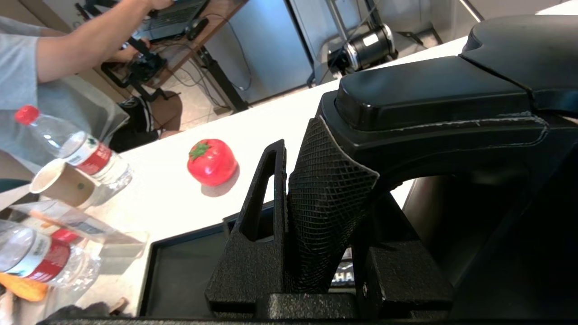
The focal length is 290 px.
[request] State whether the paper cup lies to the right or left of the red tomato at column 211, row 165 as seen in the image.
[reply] left
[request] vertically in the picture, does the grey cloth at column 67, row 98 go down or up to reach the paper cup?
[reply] down
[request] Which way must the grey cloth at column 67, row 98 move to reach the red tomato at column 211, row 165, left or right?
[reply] right
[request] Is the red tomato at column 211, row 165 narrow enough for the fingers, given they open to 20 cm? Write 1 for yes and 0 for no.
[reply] 1
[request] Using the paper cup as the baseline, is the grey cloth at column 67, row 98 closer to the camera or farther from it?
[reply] farther
